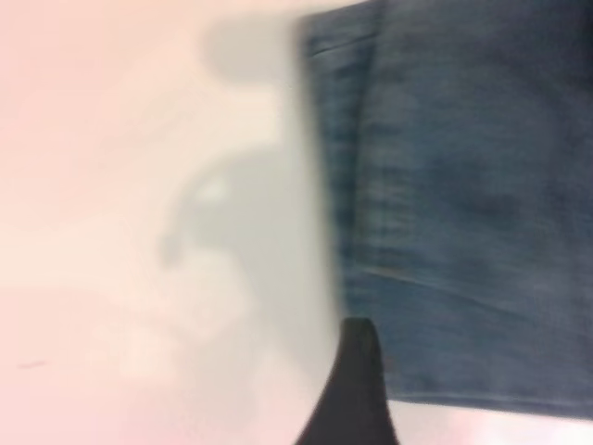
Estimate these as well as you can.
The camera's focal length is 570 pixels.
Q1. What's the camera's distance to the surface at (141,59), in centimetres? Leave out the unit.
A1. 32.6

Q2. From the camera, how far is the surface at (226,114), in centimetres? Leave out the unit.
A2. 31.9

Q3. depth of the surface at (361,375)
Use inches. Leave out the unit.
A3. 3.9

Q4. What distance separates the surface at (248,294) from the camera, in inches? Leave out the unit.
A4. 12.4

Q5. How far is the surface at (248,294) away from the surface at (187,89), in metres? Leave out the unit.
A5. 0.121

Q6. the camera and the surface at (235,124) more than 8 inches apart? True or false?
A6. True.

